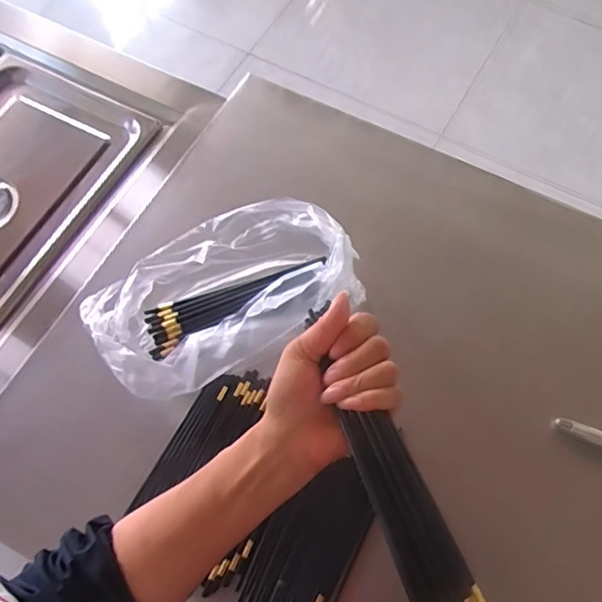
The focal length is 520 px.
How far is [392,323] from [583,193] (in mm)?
1304

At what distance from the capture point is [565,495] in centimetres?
69.0

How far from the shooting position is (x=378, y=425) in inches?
14.21

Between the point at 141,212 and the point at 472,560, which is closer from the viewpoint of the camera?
the point at 472,560

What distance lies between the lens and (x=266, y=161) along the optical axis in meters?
0.908

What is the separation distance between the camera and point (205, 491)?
0.384 metres

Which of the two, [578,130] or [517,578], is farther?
[578,130]

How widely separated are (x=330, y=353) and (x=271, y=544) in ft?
1.154

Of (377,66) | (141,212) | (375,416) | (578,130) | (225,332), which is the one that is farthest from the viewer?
(377,66)

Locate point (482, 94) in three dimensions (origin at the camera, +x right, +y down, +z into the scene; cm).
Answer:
(65.1, -72.2, 191.0)

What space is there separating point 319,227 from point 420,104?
5.415 ft

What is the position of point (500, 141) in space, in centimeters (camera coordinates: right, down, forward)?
(69.6, -54.1, 183.0)

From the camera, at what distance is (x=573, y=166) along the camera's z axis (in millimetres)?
1775

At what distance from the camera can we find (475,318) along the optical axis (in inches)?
29.38

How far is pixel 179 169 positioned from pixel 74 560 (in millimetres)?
652

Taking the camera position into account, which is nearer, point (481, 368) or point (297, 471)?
point (297, 471)

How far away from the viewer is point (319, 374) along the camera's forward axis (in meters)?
0.376

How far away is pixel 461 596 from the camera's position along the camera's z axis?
30.0 cm

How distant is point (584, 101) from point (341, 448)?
1.975m

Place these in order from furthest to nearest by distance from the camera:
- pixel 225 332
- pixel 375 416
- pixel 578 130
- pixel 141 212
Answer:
pixel 578 130, pixel 141 212, pixel 225 332, pixel 375 416

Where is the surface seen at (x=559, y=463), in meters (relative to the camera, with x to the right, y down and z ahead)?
(0.377, 0.237, 0.697)

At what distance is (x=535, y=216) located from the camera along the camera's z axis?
730 millimetres

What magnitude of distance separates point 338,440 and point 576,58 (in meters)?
2.158
